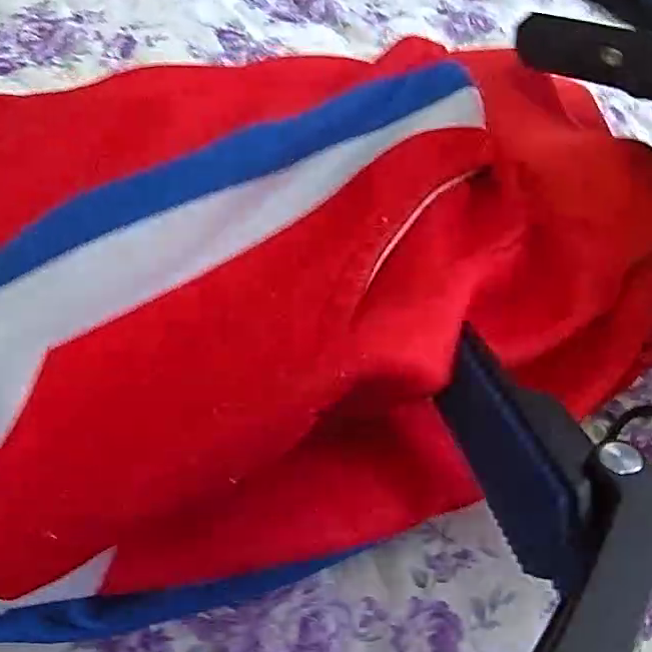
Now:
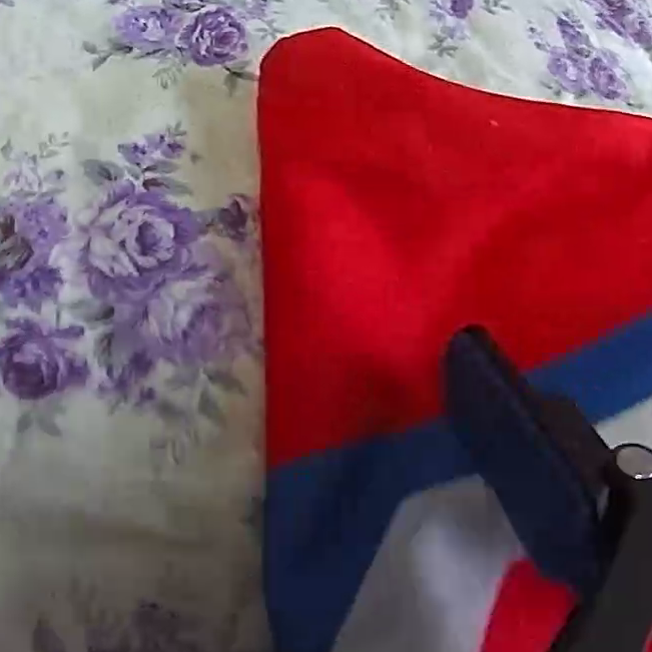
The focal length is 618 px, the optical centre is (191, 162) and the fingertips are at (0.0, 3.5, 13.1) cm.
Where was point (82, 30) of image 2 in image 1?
out of view
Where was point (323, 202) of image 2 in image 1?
out of view
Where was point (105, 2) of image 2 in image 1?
out of view
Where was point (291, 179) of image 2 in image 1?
out of view
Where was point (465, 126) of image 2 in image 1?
[67, 118]
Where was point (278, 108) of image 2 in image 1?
out of view
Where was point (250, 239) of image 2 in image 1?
out of view
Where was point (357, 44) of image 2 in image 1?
[5, 97]
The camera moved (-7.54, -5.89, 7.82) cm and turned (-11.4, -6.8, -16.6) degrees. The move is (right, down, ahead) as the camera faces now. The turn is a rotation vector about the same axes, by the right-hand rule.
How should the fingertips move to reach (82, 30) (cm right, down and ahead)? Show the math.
Same point in image 1: out of view, so can't triangulate
Depth: about 18.4 cm
Right of the camera = (x - centre x) * depth / focal length = (82 - 191) * 18.4 / 618 = -3.2 cm
Down from the camera = (y - centre y) * depth / focal length = (30 - 162) * 18.4 / 618 = -3.9 cm
From the fingertips = (right, down, depth) - fingertips = (-3.2, -3.9, 18.4) - (0.0, 3.5, 13.1) = (-3.2, -7.4, 5.3) cm
Between the fingers? no
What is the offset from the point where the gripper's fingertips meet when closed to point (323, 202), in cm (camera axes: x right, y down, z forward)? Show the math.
Same point in image 1: out of view, so can't triangulate
Depth: about 13.6 cm
Right of the camera = (x - centre x) * depth / focal length = (323 - 191) * 13.6 / 618 = 2.9 cm
Down from the camera = (y - centre y) * depth / focal length = (202 - 162) * 13.6 / 618 = 0.9 cm
From the fingertips = (right, down, depth) - fingertips = (2.9, 0.9, 13.6) - (0.0, 3.5, 13.1) = (2.9, -2.6, 0.5) cm
Between the fingers? no
